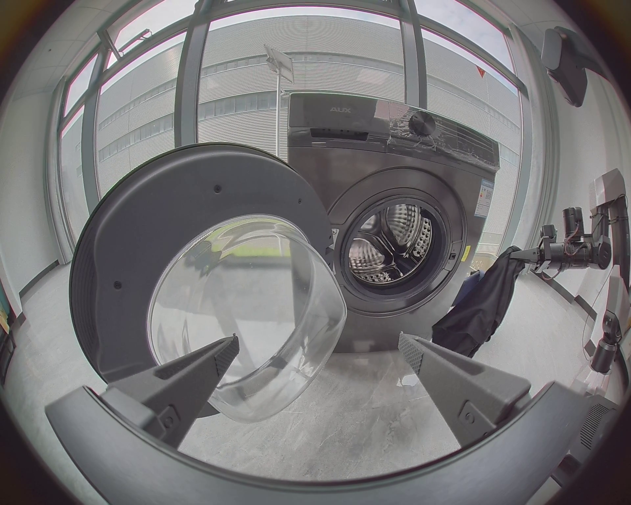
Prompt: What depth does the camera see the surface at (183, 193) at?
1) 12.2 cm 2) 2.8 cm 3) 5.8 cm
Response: 1) 12.2 cm

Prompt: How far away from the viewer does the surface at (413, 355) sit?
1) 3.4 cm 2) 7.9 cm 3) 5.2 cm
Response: 2) 7.9 cm

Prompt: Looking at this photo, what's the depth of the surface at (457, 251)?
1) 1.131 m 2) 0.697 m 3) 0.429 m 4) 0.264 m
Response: 3) 0.429 m

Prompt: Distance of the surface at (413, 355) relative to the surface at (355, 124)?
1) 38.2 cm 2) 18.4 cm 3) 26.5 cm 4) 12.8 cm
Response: 1) 38.2 cm

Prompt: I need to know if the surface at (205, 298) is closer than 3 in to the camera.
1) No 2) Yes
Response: 1) No

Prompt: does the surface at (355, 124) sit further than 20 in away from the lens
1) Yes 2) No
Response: 2) No

